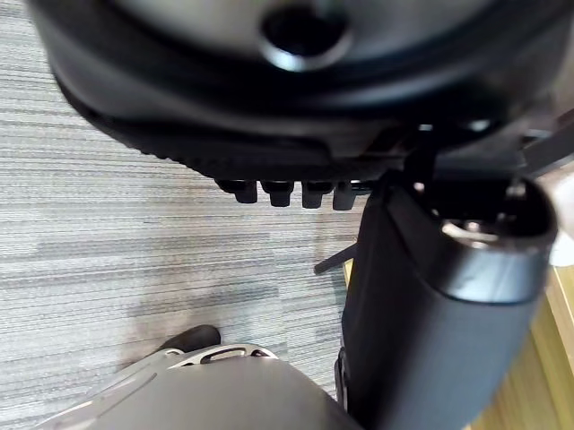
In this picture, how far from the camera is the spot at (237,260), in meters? Close to 0.554 meters.
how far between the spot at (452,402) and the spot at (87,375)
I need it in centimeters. It comes to 57.4 centimeters.
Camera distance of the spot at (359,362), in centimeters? 6.2 centimeters, roughly.
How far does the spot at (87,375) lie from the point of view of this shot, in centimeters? The depth is 43.4 centimeters.
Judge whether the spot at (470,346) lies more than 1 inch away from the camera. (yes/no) Yes
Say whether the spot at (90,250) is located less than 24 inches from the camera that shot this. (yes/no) Yes
